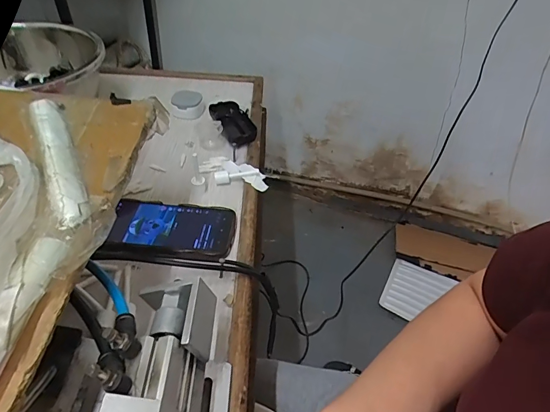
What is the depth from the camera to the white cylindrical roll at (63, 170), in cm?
33.9
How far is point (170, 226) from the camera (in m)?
0.49
